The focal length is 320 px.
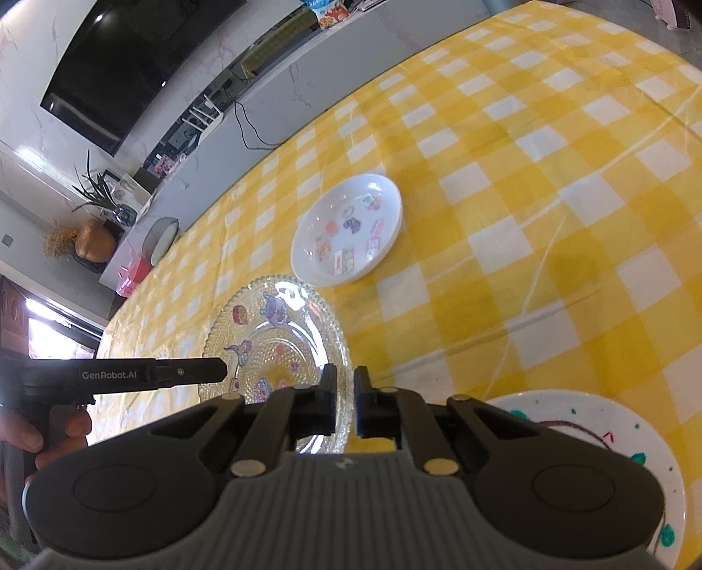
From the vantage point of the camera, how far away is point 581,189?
0.141m

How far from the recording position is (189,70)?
1.262 m

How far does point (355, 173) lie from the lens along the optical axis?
0.271 meters

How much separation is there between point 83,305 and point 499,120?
292.6 cm

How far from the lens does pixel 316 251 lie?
0.817 ft

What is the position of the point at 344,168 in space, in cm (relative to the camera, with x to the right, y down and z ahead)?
(-0.1, -11.7, 28.7)

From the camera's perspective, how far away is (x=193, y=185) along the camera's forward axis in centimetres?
159.0

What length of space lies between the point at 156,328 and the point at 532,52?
56.0cm

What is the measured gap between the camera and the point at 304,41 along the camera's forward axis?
1234mm

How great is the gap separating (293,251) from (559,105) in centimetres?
23.2

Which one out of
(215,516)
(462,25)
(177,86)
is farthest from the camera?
(177,86)

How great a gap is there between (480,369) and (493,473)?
95 mm

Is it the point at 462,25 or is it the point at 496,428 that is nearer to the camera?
the point at 496,428

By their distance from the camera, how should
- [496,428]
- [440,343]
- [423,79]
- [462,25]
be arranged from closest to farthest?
1. [496,428]
2. [440,343]
3. [423,79]
4. [462,25]

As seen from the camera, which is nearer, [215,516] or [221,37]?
[215,516]

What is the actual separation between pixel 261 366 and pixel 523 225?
16.4 cm

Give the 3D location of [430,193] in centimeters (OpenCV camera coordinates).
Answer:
(5.7, -6.8, 20.8)

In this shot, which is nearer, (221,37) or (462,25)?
(462,25)

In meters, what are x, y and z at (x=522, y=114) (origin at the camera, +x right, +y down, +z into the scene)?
(0.128, -0.130, 0.186)

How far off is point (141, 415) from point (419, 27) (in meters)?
1.602

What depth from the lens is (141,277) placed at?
72.77 inches

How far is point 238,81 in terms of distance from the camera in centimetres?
136.8

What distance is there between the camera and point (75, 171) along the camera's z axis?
148.7 cm
